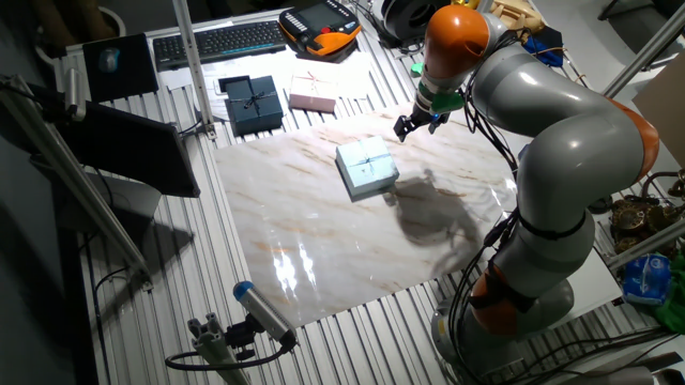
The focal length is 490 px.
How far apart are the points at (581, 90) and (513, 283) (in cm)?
36.5
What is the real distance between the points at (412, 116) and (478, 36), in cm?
31.9
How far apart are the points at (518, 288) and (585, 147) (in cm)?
32.0
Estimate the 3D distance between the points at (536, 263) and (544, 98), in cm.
28.8
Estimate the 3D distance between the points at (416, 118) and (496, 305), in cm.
51.6
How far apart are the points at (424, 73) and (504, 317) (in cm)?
55.0
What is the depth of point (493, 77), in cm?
85.9
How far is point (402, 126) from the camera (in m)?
1.249
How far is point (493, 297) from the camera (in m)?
0.942
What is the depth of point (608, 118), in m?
0.726
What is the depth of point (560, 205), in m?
0.737
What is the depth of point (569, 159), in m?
0.698
